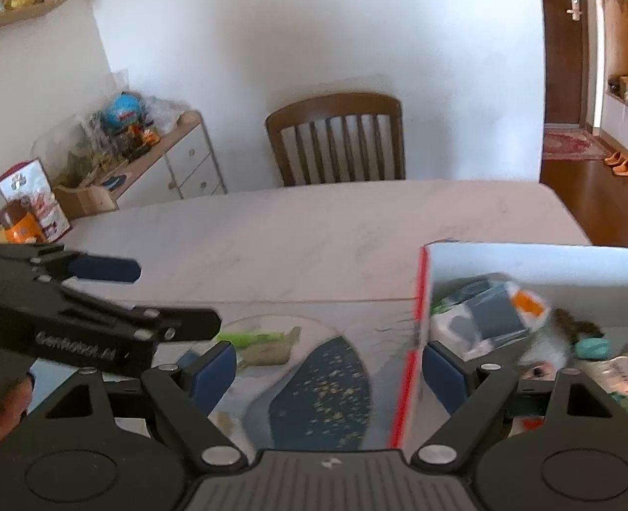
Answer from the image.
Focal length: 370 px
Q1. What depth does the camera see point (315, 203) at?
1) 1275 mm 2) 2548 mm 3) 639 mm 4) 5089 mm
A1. 3)

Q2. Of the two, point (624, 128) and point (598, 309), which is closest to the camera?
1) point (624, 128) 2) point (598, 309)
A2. 2)

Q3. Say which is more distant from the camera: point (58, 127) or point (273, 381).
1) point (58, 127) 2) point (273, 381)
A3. 1)

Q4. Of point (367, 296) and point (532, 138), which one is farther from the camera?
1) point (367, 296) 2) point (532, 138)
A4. 2)

